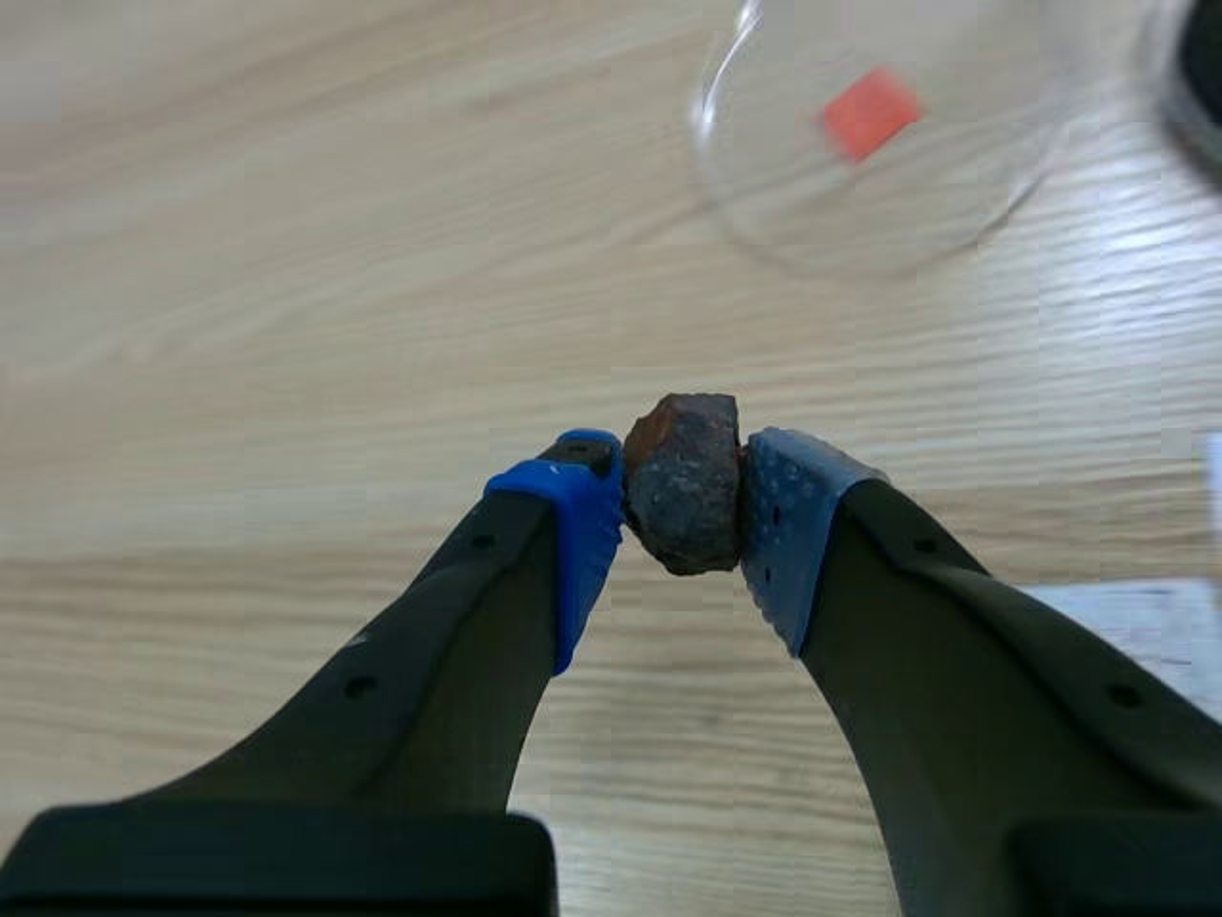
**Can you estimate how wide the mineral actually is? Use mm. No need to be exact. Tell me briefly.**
Maybe 20 mm.

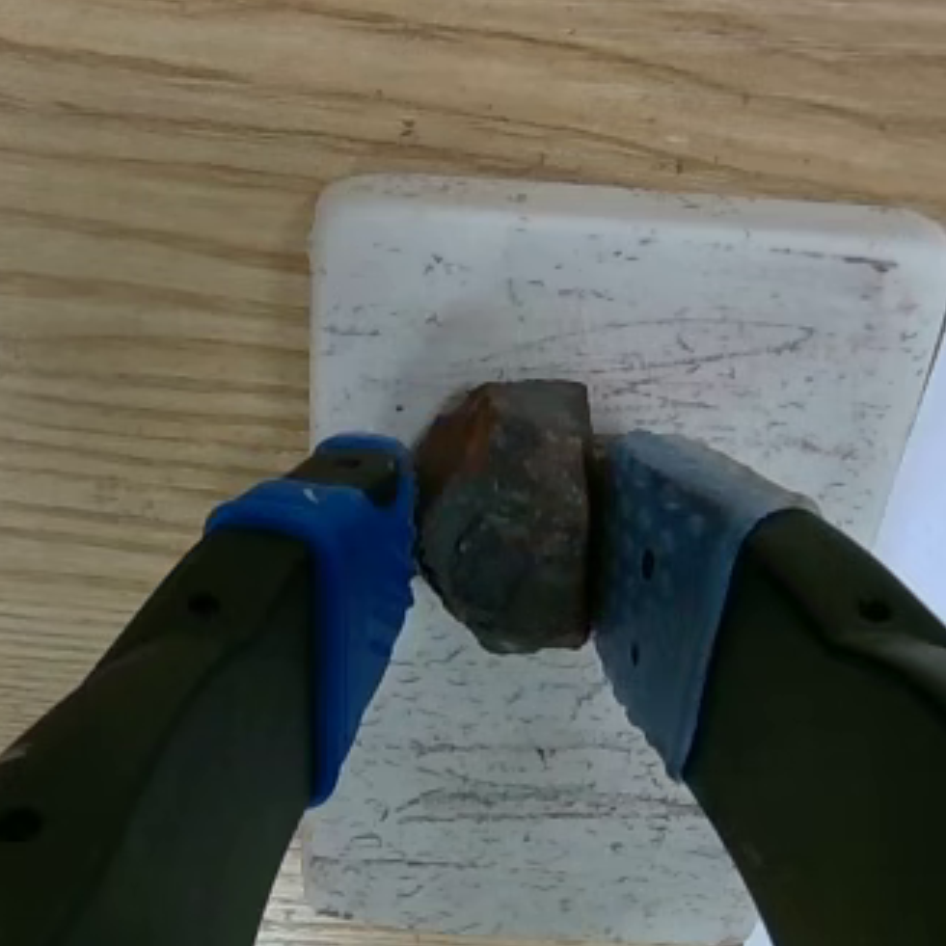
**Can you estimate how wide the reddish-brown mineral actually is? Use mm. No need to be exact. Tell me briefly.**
Maybe 20 mm.

